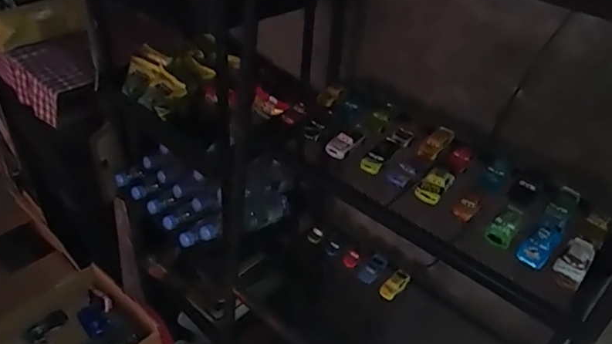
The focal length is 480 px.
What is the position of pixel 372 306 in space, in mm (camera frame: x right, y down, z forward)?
(157, 315, 1144)

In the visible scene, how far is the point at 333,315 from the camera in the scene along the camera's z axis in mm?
1205

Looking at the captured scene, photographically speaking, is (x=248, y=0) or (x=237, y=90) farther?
(x=237, y=90)

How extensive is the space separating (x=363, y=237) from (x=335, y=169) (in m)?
0.22

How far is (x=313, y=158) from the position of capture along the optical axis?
3.358 ft

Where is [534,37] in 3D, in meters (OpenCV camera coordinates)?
(0.349, -0.206, 0.709)

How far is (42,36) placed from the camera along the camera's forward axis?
1.26 metres

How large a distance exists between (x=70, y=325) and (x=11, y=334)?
0.11 m

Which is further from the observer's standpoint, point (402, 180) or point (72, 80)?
point (72, 80)

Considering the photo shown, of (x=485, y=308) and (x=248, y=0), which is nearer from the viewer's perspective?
(x=248, y=0)

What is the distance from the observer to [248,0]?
0.78m

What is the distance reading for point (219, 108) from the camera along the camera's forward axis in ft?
3.44

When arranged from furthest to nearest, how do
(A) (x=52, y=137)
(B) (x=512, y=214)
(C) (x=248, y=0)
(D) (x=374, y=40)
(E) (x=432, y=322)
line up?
(A) (x=52, y=137) → (E) (x=432, y=322) → (D) (x=374, y=40) → (C) (x=248, y=0) → (B) (x=512, y=214)

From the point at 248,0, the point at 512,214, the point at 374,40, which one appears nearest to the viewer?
the point at 512,214

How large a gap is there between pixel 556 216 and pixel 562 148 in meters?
0.13

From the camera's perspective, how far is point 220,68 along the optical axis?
972mm

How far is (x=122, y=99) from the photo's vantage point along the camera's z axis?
1098 millimetres

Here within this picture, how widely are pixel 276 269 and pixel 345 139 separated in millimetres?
710

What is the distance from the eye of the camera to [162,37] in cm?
118.2

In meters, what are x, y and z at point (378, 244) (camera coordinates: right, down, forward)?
(0.172, 0.171, 1.139)

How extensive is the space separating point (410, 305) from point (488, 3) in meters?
0.68

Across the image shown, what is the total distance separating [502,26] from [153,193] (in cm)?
86.3

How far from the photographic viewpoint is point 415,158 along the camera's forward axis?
2.499 ft
